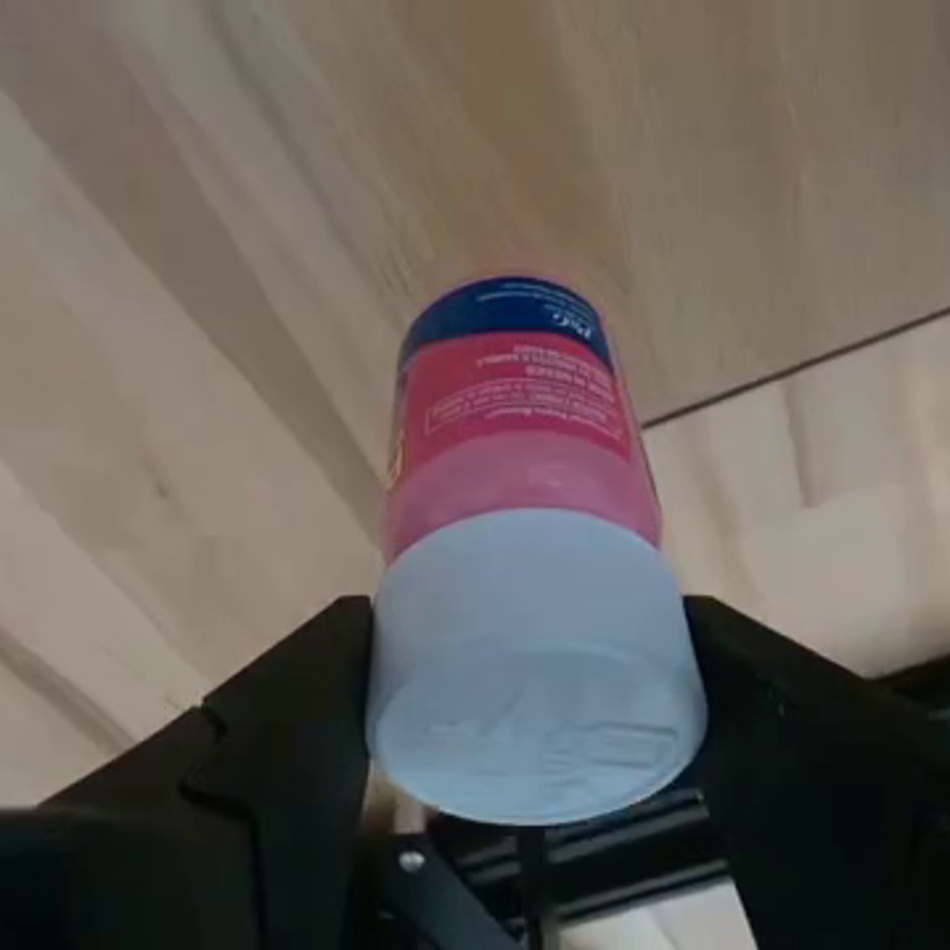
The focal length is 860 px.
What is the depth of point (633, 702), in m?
0.089
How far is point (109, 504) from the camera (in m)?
0.248
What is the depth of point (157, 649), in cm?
28.2
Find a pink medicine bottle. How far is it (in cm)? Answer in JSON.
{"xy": [533, 705], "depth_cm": 8.9}
